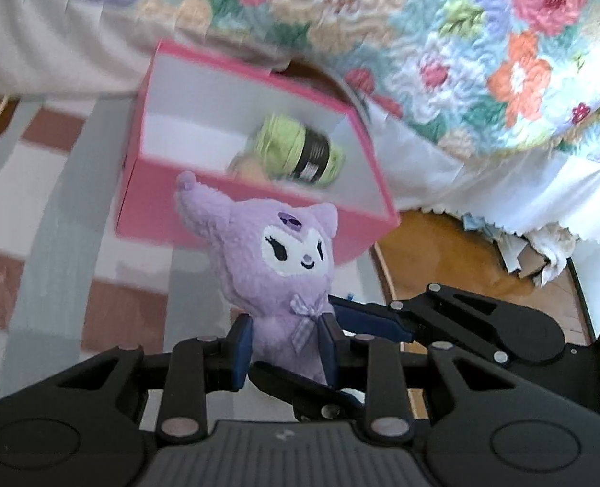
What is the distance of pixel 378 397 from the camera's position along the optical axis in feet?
0.23

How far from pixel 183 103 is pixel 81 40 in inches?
6.22

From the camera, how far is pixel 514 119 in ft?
1.50

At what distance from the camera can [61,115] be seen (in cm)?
32.8

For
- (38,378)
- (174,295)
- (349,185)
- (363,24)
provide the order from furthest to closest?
(349,185), (363,24), (174,295), (38,378)

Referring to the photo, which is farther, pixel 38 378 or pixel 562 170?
pixel 562 170

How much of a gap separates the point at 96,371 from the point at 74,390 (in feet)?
0.04

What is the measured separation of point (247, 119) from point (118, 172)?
0.19m

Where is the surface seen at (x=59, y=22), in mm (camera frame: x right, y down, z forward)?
(-264, -247, 273)

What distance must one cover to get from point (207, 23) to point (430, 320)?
1.405ft

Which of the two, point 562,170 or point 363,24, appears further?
point 562,170

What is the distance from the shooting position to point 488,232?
788 millimetres

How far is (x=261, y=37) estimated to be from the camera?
0.42 metres

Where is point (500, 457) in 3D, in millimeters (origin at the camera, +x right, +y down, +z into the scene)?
(36, 38, 47)

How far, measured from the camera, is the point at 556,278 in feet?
4.04

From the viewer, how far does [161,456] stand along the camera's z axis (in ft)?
0.17

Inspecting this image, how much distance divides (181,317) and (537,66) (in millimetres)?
624

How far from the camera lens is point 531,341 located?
15.1 cm

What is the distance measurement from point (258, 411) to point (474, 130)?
1.529ft

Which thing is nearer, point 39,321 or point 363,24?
point 39,321

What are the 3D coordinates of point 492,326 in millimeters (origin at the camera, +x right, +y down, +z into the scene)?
(101, 44, 164)

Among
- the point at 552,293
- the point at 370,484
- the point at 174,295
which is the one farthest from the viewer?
the point at 552,293

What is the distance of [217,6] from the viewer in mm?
375
